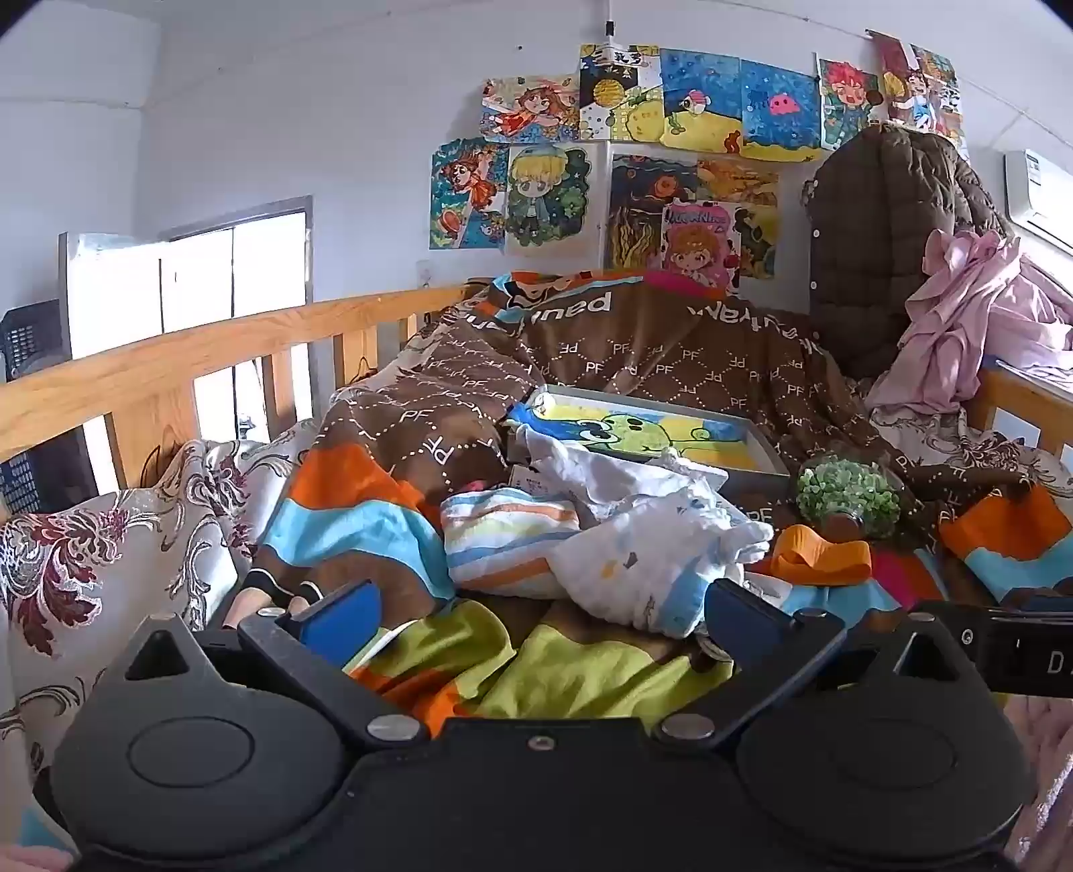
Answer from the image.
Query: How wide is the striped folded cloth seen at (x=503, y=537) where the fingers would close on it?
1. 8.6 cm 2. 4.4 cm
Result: 1.
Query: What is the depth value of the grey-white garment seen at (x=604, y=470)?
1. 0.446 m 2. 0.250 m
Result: 1.
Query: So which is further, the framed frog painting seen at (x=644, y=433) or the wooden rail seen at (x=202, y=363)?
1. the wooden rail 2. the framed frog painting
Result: 2.
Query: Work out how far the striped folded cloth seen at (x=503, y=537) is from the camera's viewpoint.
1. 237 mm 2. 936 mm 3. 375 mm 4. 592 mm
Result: 3.
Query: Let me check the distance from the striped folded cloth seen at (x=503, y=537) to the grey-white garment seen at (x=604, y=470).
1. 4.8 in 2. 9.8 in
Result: 1.
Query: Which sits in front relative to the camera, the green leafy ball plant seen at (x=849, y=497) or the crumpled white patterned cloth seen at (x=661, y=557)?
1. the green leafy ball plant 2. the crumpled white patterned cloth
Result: 2.
